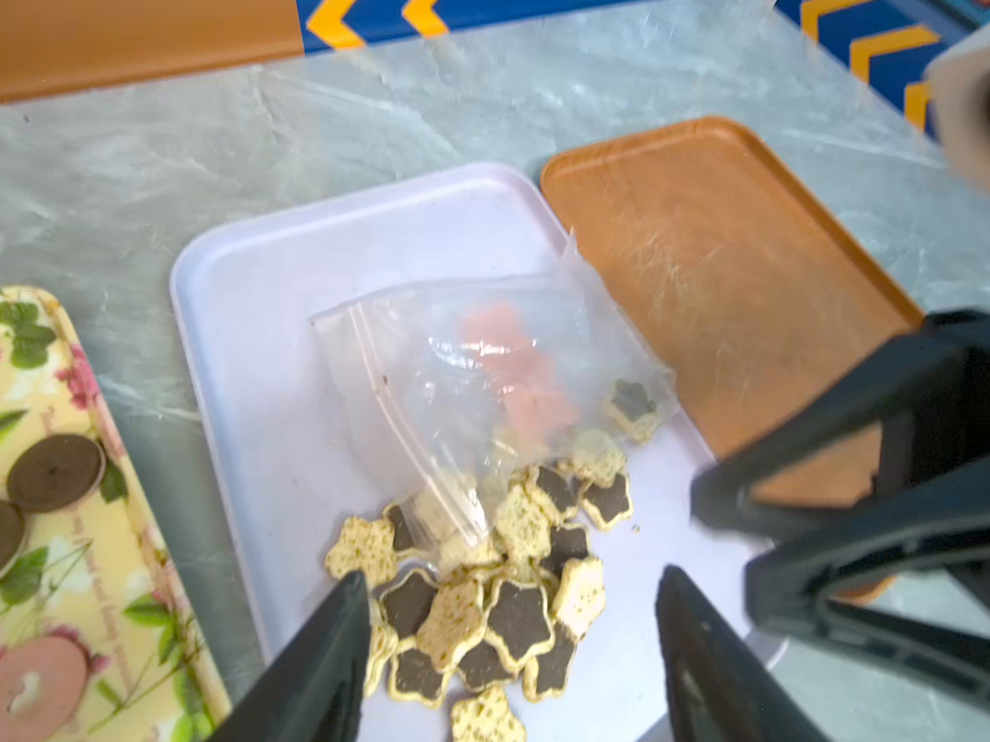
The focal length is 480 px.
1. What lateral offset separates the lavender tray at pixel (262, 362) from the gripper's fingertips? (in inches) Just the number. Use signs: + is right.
-5.1
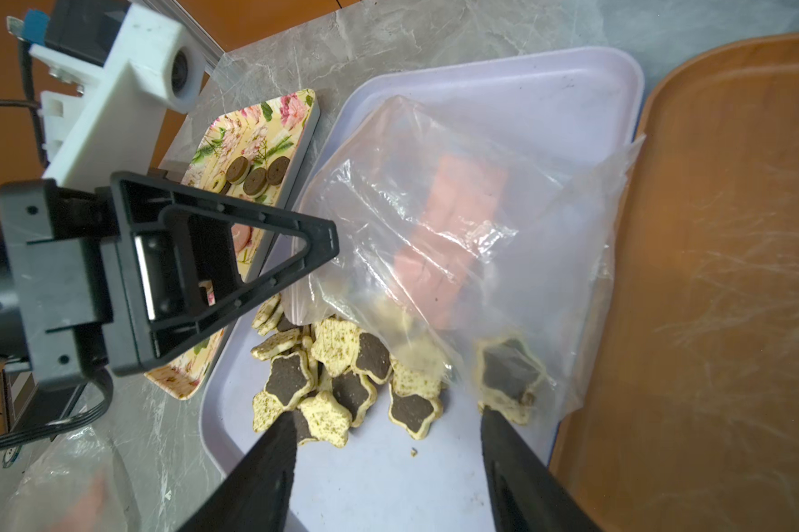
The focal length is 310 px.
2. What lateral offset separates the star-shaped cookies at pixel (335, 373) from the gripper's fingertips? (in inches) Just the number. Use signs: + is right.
-1.2
